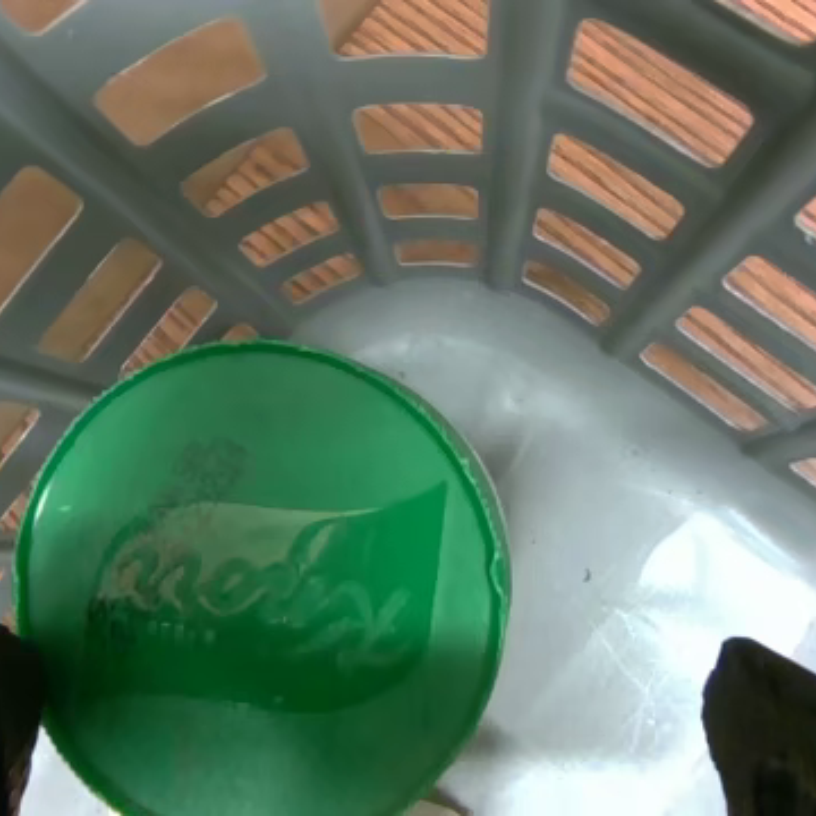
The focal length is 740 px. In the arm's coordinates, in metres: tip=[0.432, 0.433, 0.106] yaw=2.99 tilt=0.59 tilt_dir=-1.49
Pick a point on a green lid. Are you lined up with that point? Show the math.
Green lid: pixel (266, 592)
Spot straight below the gripper: (360, 670)
Error right in the picture ≈ -0.010 m
Error up in the picture ≈ 0.011 m
Picture right, in the arm's axes = (cos(yaw), sin(yaw)) = (cos(2.99), sin(2.99)) = (-0.989, 0.151)
Picture up, in the arm's axes = (-sin(yaw), cos(yaw)) = (-0.151, -0.989)
Move = error right * picture right + error up * picture up = -0.010 * (-0.989, 0.151) + 0.011 * (-0.151, -0.989) = (0.008, -0.012) m
Goal = tip + move = (0.432, 0.433) + (0.008, -0.012) = (0.440, 0.421) m
Length of the move = sqrt(0.008^2 + (-0.012)^2) = 0.014 m
Lined up (within 0.02 m)? 0.014 < 0.02, so yes
